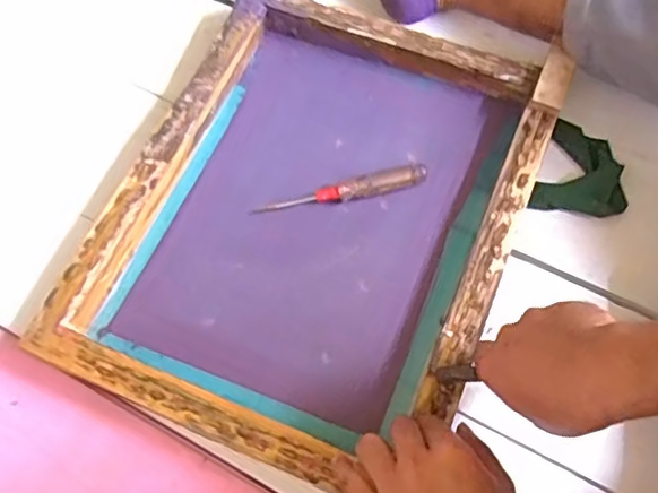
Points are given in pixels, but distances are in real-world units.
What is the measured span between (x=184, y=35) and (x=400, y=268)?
1.226 feet

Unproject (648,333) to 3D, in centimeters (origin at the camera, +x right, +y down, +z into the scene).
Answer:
(18.4, 5.0, 38.1)

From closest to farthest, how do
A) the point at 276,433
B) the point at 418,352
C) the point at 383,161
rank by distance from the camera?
the point at 276,433 < the point at 418,352 < the point at 383,161

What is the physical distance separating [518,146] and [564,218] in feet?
0.268

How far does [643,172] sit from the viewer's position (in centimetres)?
64.7

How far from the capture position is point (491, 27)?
72.1cm

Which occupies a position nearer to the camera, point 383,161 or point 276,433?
point 276,433

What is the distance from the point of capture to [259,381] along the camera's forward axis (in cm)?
57.7

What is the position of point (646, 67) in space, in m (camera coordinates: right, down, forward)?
(0.289, -0.163, 0.613)

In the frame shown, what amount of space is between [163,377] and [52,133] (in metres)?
0.318

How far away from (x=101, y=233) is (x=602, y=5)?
498 mm

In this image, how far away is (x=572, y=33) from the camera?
64.2 centimetres

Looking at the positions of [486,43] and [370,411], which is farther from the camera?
[486,43]

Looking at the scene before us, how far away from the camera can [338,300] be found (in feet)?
2.003

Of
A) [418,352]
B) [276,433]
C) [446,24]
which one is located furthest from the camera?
[446,24]

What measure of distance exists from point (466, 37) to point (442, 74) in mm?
72

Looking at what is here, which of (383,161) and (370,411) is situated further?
(383,161)

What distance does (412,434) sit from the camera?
46.5 cm

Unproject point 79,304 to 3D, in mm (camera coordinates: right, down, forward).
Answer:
(-217, 51, 578)

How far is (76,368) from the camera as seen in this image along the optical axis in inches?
21.89

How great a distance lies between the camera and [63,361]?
55.8 cm

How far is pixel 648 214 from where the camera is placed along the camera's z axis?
632mm

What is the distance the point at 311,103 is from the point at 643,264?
1.188 feet
